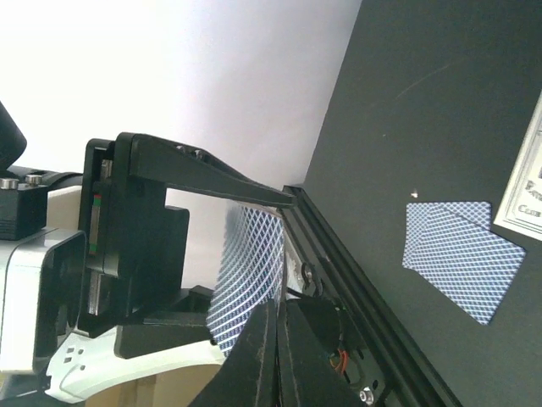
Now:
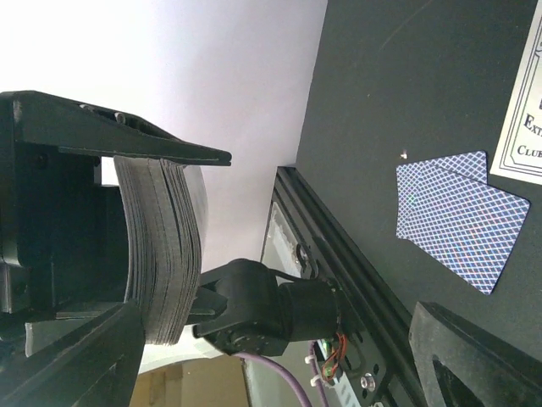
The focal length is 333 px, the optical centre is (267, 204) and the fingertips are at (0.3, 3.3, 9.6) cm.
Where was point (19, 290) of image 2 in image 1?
[104, 295]
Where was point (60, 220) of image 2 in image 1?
[142, 241]
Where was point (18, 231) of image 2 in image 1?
[119, 248]
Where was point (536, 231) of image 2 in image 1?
[530, 275]
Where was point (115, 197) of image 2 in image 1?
[182, 220]
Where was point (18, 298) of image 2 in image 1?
[103, 302]
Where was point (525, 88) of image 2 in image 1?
[527, 158]
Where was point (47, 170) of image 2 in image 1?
[142, 197]
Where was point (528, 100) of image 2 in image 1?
[529, 168]
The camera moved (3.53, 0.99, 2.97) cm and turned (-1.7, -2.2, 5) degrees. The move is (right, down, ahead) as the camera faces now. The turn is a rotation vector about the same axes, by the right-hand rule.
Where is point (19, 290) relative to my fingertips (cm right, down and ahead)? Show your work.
Same point in image 1: (104, 295)
Lens distortion: small
Corrected for the turn = (104, 295) rotated by (1.7, 2.2, -5) degrees = (129, 296)
Parallax in x = 129 - 19 = 110 px
Pixels from centre = 129 - 267 = -138 px
Depth = (focal length * move right - pixels from centre * move ahead) / parallax = (333 * 3.53 - (-138) * 2.97) / 110 = (1175.49 - (-409.86)) / 110 = 1585.35 / 110 = 14.4 cm
Right of the camera: about -10.9 cm
Down from the camera: about 3.8 cm
Offset = (right, down, depth) - fingertips = (-10.9, 3.8, 14.4) - (0.3, 3.3, 9.6) = (-11.2, 0.5, 4.8) cm
Between the fingers? no
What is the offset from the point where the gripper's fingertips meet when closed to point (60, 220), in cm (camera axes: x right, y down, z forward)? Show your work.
Same point in image 1: (142, 241)
Lens distortion: small
Corrected for the turn = (142, 241) rotated by (1.7, 2.2, -5) degrees = (160, 241)
Parallax in x = 160 - 60 = 100 px
Pixels from centre = 160 - 267 = -107 px
Depth = (focal length * move right - pixels from centre * move ahead) / parallax = (333 * 3.53 - (-107) * 2.97) / 100 = (1175.49 - (-317.79)) / 100 = 1493.28 / 100 = 14.9 cm
Right of the camera: about -9.4 cm
Down from the camera: about 0.7 cm
Offset = (right, down, depth) - fingertips = (-9.4, 0.7, 14.9) - (0.3, 3.3, 9.6) = (-9.7, -2.6, 5.3) cm
Between the fingers? no
